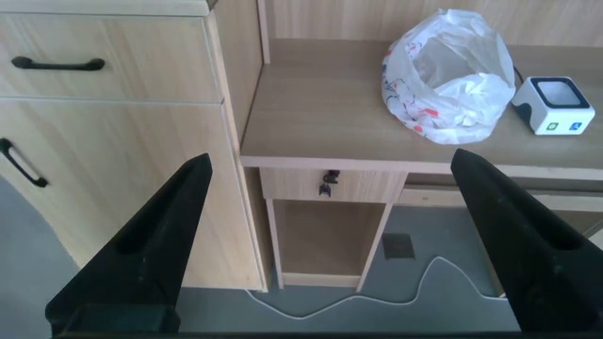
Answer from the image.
What distance is pixel (438, 238) from the camera at? [mm] A rough figure will do.
Answer: 1103 millimeters.
What distance is pixel (451, 259) from the camera at? [mm] A rough figure will do.
Answer: 1057 millimeters.
What distance is pixel (155, 16) from the camera at? [mm] A rough figure will do.
Answer: 355 millimeters.
What distance is pixel (564, 164) from the camera at? [mm] A rough figure will do.
Answer: 514 millimeters.
